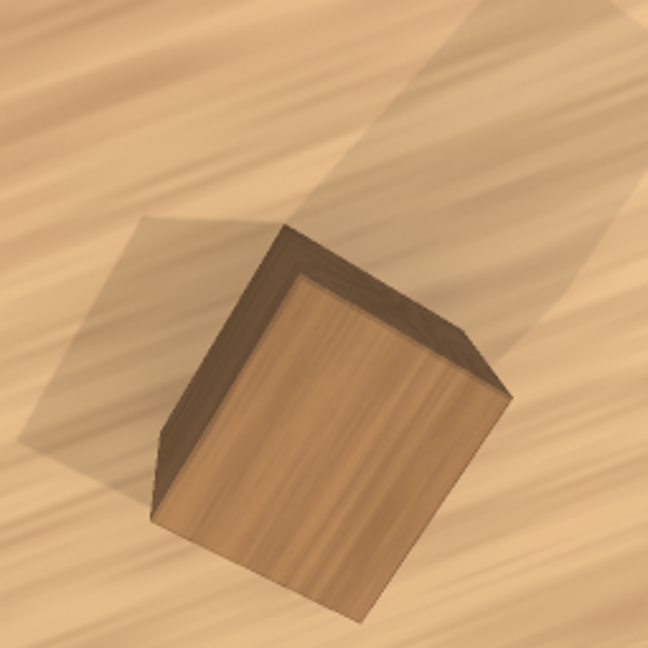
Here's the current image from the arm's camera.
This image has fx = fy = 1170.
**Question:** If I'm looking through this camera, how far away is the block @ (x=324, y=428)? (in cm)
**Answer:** 18.3

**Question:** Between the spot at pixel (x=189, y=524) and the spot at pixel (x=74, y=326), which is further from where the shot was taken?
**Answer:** spot at pixel (x=74, y=326)

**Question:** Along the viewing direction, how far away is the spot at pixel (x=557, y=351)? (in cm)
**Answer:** 22.8

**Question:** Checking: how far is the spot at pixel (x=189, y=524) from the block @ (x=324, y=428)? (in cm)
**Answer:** 2.6

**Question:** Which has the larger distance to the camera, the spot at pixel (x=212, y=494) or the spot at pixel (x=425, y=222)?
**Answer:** spot at pixel (x=425, y=222)

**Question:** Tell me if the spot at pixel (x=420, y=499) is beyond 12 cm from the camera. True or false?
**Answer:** True

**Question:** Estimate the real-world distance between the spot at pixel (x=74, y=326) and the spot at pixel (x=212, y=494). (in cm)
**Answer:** 5.1

